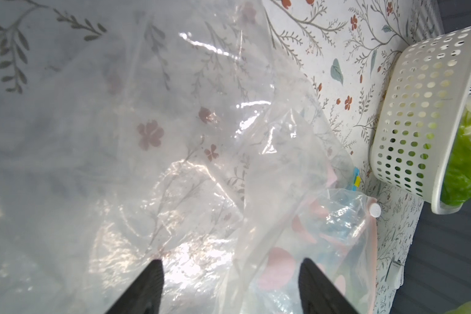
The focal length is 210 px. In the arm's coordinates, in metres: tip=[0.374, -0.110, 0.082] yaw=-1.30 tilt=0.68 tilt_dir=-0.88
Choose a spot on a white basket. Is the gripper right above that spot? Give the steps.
White basket: pixel (448, 66)
Spot straight below the gripper: (177, 214)
Error right in the image ≈ 0.304 m
Error up in the image ≈ 0.111 m
Image right, in the arm's axes = (cos(yaw), sin(yaw)) = (cos(-1.30), sin(-1.30)) = (0.267, -0.964)
Image up, in the arm's axes = (-sin(yaw), cos(yaw)) = (0.964, 0.267)
Move = error right × image right + error up × image up = 0.304 × (0.267, -0.964) + 0.111 × (0.964, 0.267) = (0.188, -0.263) m
Target = tip + move = (0.374, -0.110) + (0.188, -0.263) = (0.562, -0.373) m
Length of the move = √(0.188² + (-0.263)²) = 0.323 m
Lined up (within 0.02 m)? 0.323 ≥ 0.02, so no
